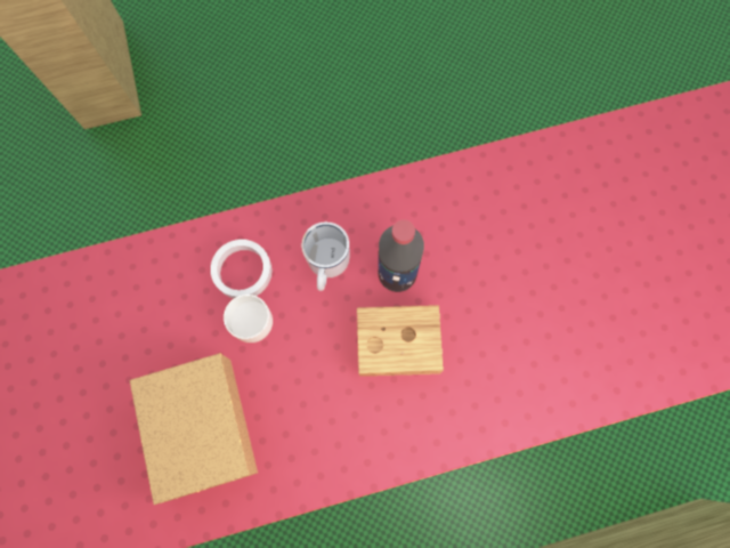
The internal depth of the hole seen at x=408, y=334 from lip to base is 22 mm.
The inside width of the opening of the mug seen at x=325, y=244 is 67 mm.
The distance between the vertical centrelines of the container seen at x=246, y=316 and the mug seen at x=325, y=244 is 164 mm.
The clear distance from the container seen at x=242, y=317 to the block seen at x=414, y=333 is 137 mm.
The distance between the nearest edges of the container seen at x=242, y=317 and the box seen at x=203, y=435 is 34 mm.
